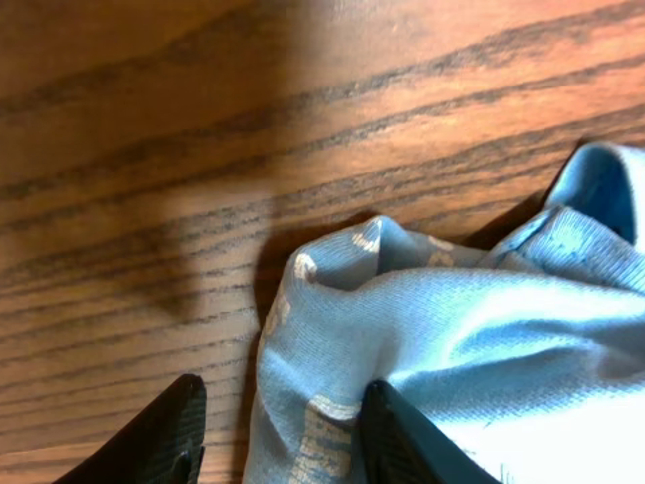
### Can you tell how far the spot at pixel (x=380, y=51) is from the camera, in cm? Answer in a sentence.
The estimated depth of the spot at pixel (x=380, y=51) from the camera is 8.4 cm.

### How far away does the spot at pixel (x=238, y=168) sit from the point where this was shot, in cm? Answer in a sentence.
In this image, the depth of the spot at pixel (x=238, y=168) is roughly 9.0 cm.

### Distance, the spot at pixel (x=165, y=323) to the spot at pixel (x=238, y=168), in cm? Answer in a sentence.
The straight-line distance between the spot at pixel (x=165, y=323) and the spot at pixel (x=238, y=168) is 4.4 cm.

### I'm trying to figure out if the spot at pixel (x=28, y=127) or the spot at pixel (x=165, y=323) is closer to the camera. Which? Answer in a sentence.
Of the spot at pixel (x=28, y=127) and the spot at pixel (x=165, y=323), nearest the camera position is the spot at pixel (x=28, y=127).

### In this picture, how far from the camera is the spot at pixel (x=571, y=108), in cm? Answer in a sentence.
In camera coordinates, the spot at pixel (x=571, y=108) has a depth of 9.5 cm.

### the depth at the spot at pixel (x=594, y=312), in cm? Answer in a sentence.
From the lens, the spot at pixel (x=594, y=312) is about 9.4 cm away.

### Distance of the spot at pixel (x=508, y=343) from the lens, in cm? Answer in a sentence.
The camera is separated from the spot at pixel (x=508, y=343) by 9.4 cm.

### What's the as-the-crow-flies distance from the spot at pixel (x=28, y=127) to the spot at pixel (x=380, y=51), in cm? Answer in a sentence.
The spot at pixel (x=28, y=127) and the spot at pixel (x=380, y=51) sit about 7.0 cm from each other.

